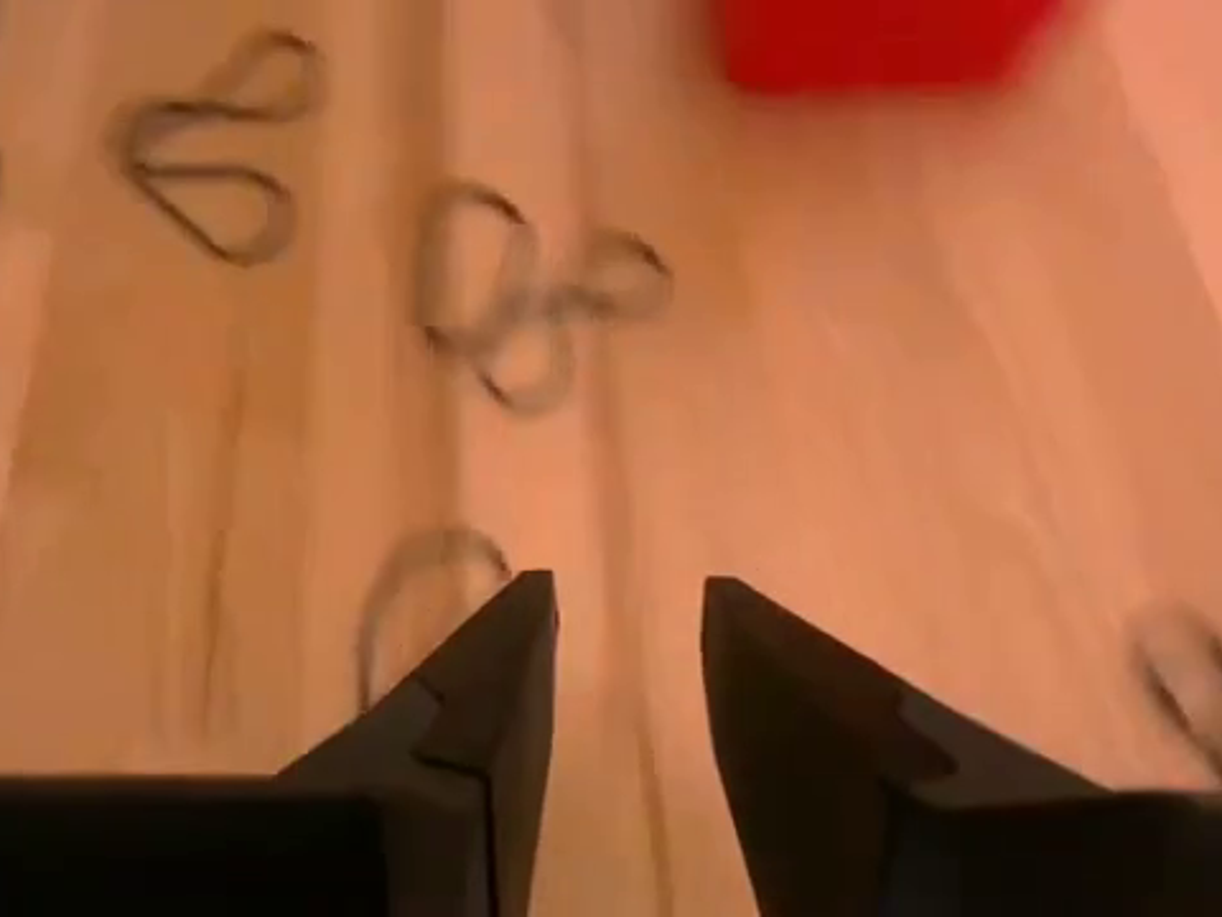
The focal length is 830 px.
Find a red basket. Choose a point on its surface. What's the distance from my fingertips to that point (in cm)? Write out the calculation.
Where the fingertips would meet: at (639, 605), depth ≈ 10.9 cm
Red basket: at (884, 39), depth ≈ 26.8 cm
Ahead = object depth - fingertip depth = 26.8 - 10.9 = 15.9 cm
Right of the fingertips ≈ 9.6 cm
Down from the fingertips ≈ -15.8 cm
Distance = √(ahead² + right² + down²) = √(15.9² + 9.6² + (-15.8)²) = 24.4 cm
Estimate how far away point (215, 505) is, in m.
0.239
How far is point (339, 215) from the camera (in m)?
0.275
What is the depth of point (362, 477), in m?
0.241
